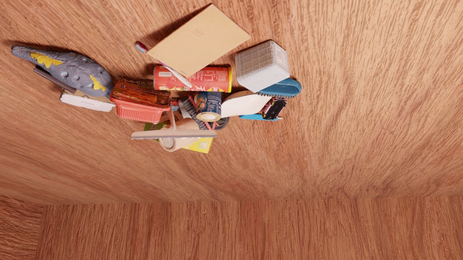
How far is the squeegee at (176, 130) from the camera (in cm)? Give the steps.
Edge pixels: (131, 135), (216, 134)
Actual size ≈ 26.0 cm
Size in pixels = √((216 - 131)² + (135 - 134)²) = 85 px
Focal length ≈ 380 px
Distance = focal length · actual size / size in pixels = 380 · 26.0 / 85 = 116.2 cm
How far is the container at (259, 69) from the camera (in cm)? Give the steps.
Edge pixels: (236, 77), (287, 56)
Actual size ≈ 14.1 cm
Size in pixels = √((287 - 236)² + (77 - 56)²) = 55 px
Distance = focal length · actual size / size in pixels = 380 · 14.1 / 55 = 97.4 cm
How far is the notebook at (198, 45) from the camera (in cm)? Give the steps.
Edge pixels: (147, 53), (250, 36)
Actual size ≈ 25.3 cm
Size in pixels = √((250 - 147)² + (53 - 36)²) = 104 px
Distance = focal length · actual size / size in pixels = 380 · 25.3 / 104 = 92.4 cm
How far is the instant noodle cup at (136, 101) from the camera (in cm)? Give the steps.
Edge pixels: (110, 98), (170, 98)
Actual size ≈ 17.2 cm
Size in pixels = 170 - 110 = 60 px
Distance = focal length · actual size / size in pixels = 380 · 17.2 / 60 = 108.9 cm
